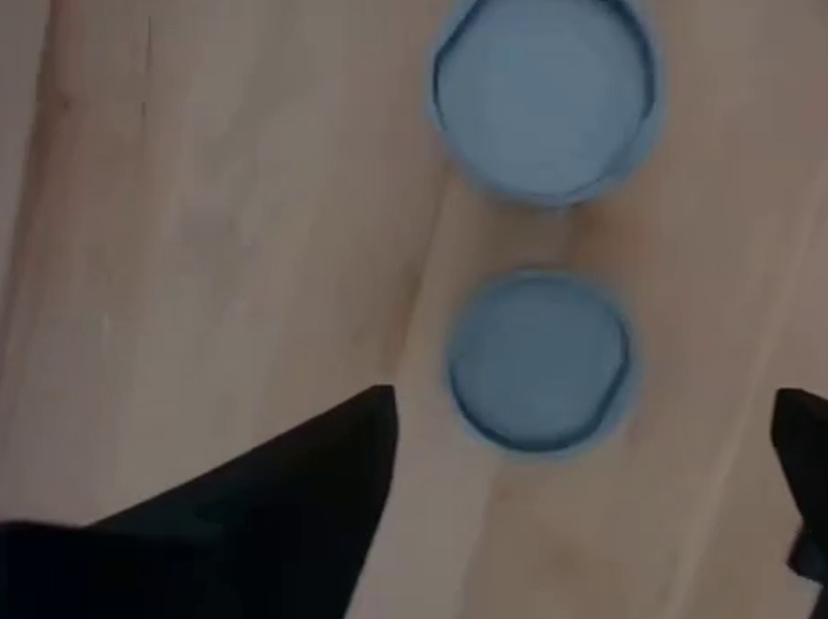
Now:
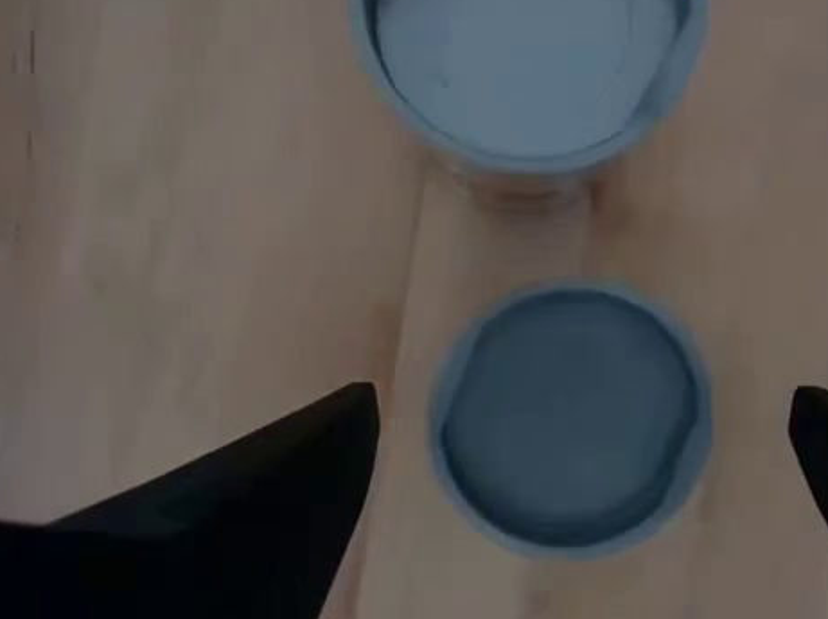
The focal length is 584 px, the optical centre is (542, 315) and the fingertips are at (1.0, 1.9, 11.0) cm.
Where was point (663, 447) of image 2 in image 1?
[605, 388]
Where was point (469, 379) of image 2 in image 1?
[472, 332]
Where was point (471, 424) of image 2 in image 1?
[470, 363]
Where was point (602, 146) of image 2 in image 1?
[579, 191]
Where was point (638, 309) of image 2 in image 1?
[596, 296]
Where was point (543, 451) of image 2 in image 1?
[520, 386]
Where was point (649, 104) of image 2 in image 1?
[615, 169]
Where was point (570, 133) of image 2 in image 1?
[559, 179]
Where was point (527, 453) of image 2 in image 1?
[508, 386]
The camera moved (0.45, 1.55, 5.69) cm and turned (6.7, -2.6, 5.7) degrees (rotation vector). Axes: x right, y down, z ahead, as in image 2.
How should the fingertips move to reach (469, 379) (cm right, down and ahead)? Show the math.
In image 1: (472, 332)
Lens distortion: small
With the camera's turn undone = (472, 332) rotated by (-6.7, 2.6, -5.7) degrees = (504, 406)
Shift in x = 504 - 469 = 35 px
Pixels from centre = 504 - 542 = -38 px
Depth = (focal length · move right - pixels from centre · move ahead) / shift = (584 · 0.45 - (-38) · 5.69) / 35 = (262.8 - (-216.22)) / 35 = 479.02 / 35 = 13.7 cm
Right of the camera = (x - centre x) · depth / focal length = (469 - 542) · 13.7 / 584 = -1.7 cm
Down from the camera = (y - centre y) · depth / focal length = (379 - 315) · 13.7 / 584 = 1.5 cm
From the fingertips = (right, down, depth) - fingertips = (-1.7, 1.5, 13.7) - (1.0, 1.9, 11.0) = (-2.7, -0.4, 2.7) cm
If I closed now, would that point be between the fingertips? no
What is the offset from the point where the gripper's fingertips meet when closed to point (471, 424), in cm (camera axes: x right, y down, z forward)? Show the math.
In image 1: (470, 363)
Lens distortion: small
With the camera's turn undone = (470, 363) rotated by (-6.7, 2.6, -5.7) degrees = (504, 438)
Shift in x = 504 - 471 = 33 px
Pixels from centre = 504 - 542 = -38 px
Depth = (focal length · move right - pixels from centre · move ahead) / shift = (584 · 0.45 - (-38) · 5.69) / 33 = (262.8 - (-216.22)) / 33 = 479.02 / 33 = 14.5 cm
Right of the camera = (x - centre x) · depth / focal length = (471 - 542) · 14.5 / 584 = -1.8 cm
Down from the camera = (y - centre y) · depth / focal length = (424 - 315) · 14.5 / 584 = 2.7 cm
From the fingertips = (right, down, depth) - fingertips = (-1.8, 2.7, 14.5) - (1.0, 1.9, 11.0) = (-2.8, 0.8, 3.5) cm
If I closed now, would that point be between the fingertips? no
